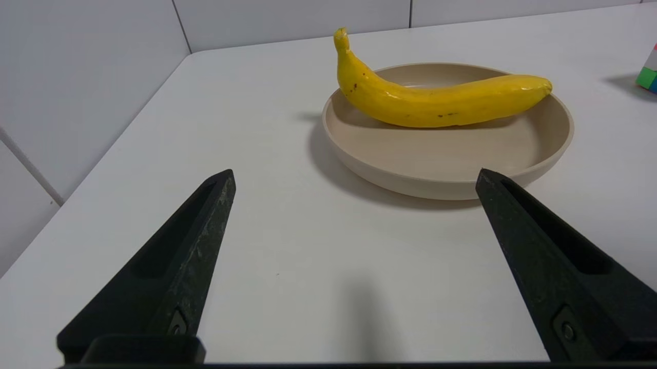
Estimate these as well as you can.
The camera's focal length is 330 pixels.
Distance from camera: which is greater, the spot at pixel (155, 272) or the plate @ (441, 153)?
the plate @ (441, 153)

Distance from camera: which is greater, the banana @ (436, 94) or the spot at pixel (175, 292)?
the banana @ (436, 94)

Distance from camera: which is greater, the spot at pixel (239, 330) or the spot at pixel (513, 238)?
the spot at pixel (239, 330)

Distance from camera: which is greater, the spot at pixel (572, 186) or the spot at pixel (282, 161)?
the spot at pixel (282, 161)

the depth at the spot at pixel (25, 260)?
10.2 inches

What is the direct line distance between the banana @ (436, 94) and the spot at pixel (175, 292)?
11.3 inches

